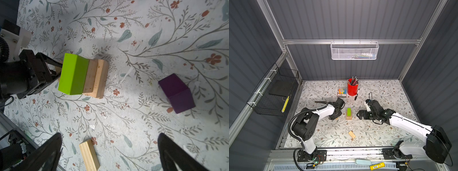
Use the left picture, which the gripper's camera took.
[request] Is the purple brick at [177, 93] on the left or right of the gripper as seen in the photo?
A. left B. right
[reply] B. right
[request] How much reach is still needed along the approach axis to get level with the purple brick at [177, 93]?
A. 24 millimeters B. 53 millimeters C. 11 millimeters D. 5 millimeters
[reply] B. 53 millimeters
